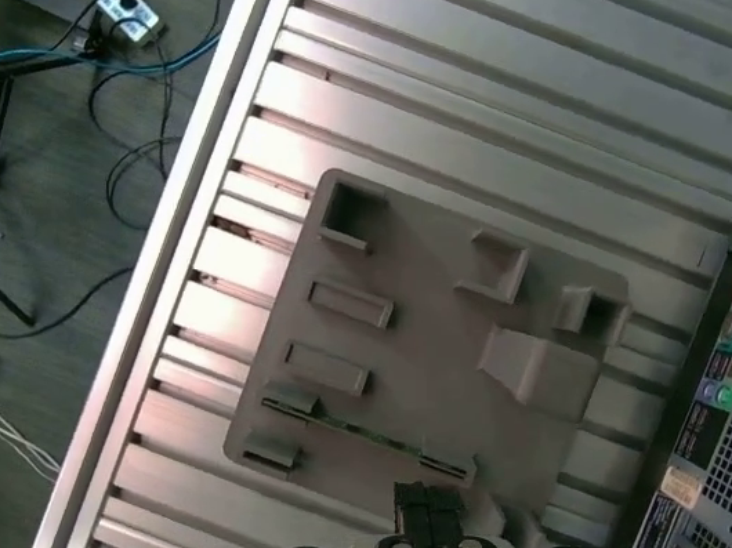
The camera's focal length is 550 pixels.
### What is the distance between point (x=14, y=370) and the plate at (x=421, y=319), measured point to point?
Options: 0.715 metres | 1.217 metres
1.217 metres

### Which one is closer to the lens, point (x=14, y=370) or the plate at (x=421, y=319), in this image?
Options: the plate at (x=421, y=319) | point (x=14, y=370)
the plate at (x=421, y=319)

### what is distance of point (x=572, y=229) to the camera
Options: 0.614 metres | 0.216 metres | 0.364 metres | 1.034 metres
0.364 metres

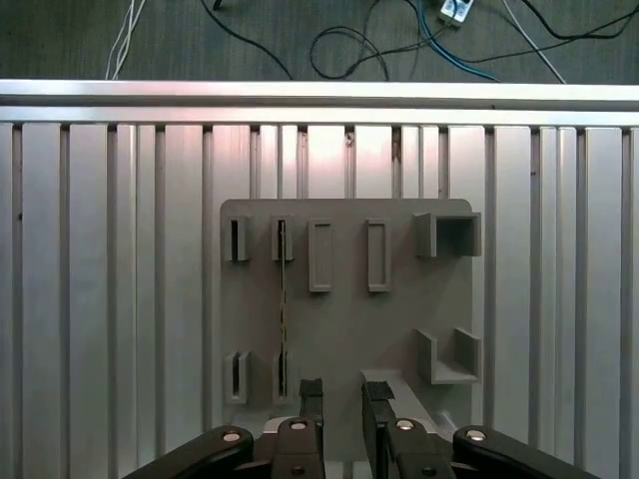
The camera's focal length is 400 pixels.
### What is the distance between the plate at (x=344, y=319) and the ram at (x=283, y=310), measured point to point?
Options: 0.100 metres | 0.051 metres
0.051 metres

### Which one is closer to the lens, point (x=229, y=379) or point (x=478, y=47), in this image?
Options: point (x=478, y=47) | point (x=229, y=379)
point (x=229, y=379)

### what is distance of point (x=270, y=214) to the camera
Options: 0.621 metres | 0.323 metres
0.323 metres

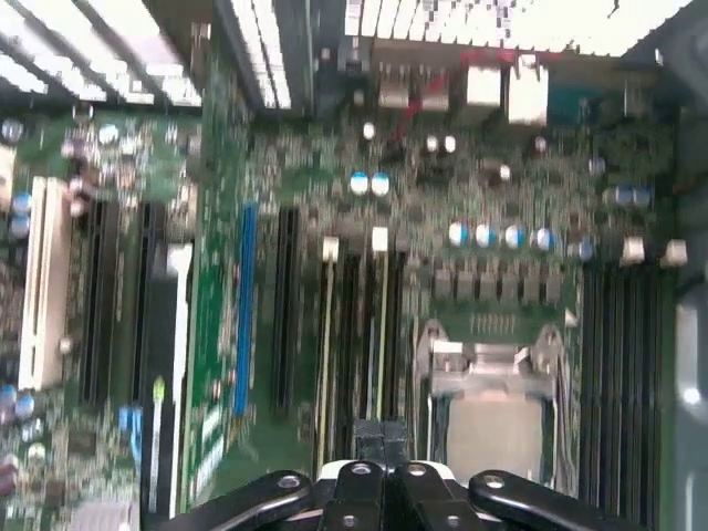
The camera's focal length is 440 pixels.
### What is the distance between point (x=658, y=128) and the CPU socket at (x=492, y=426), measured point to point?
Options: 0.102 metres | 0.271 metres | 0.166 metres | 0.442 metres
0.166 metres

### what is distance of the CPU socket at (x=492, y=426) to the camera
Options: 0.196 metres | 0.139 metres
0.196 metres

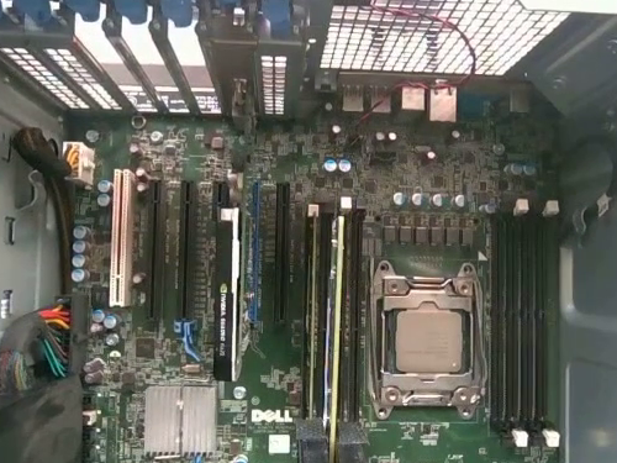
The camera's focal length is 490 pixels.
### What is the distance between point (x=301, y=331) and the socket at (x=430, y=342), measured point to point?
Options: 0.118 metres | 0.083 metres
0.083 metres

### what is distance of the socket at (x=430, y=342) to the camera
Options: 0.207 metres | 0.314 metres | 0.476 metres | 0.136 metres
0.314 metres

